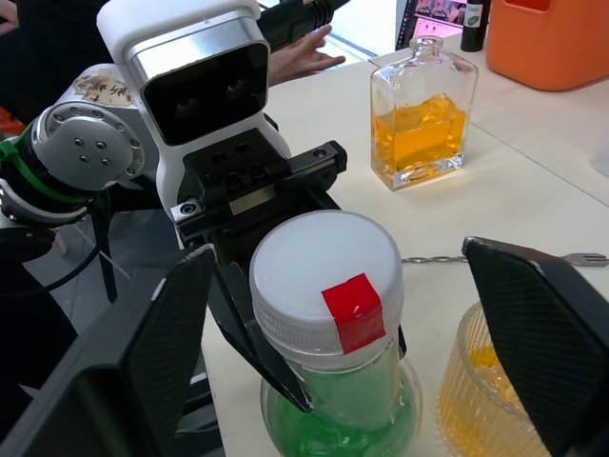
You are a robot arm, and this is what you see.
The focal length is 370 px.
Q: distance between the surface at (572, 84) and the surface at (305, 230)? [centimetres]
About 58.1cm.
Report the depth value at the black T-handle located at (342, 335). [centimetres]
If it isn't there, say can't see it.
can't see it
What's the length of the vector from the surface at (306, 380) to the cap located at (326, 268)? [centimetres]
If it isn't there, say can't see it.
About 3.2cm.
